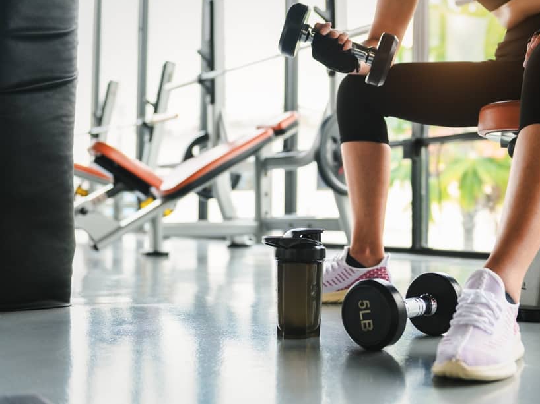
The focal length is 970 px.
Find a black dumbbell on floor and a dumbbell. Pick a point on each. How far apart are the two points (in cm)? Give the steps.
Black dumbbell on floor: pixel (391, 310), depth: about 146.6 cm
Dumbbell: pixel (359, 51), depth: about 166.5 cm
Gap across the image: about 42.5 cm
Depth gap = 166.5 - 146.6 = 19.9 cm
Total distance = sqrt(gap across the image^2 + depth gap^2) = sqrt(42.5^2 + 19.9^2) = 46.9 cm
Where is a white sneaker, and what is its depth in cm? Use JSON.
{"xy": [481, 333], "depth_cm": 135.8}
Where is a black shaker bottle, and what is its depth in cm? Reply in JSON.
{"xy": [298, 282], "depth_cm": 154.2}
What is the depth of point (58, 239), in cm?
187.0
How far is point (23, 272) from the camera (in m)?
1.83
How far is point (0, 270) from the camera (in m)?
1.80
